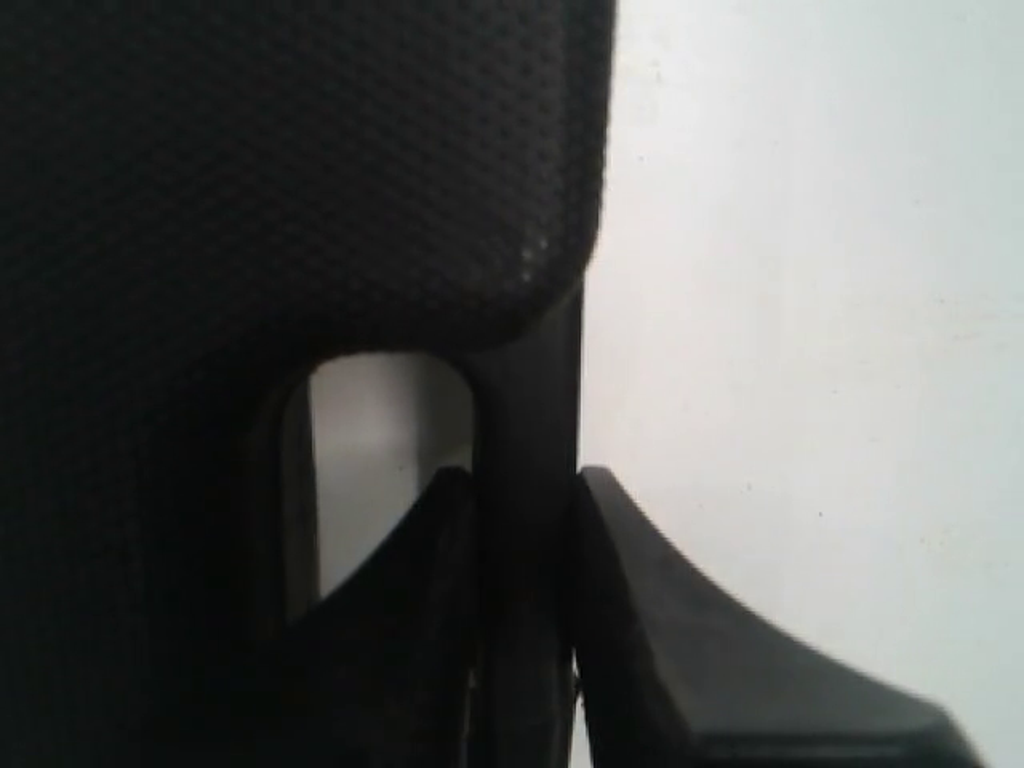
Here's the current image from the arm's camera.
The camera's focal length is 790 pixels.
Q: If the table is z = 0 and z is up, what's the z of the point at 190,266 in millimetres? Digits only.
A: 49
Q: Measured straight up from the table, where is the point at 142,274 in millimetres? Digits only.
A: 49
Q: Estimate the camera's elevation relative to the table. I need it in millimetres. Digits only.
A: 128
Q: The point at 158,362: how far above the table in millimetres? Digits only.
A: 49
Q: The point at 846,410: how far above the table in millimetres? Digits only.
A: 0
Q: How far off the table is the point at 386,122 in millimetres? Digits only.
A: 50
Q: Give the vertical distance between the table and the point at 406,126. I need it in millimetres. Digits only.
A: 50
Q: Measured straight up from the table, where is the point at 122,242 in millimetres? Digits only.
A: 49
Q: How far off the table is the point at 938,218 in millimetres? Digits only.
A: 0
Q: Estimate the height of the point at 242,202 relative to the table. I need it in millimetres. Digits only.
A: 50
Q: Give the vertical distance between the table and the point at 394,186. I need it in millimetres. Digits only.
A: 51
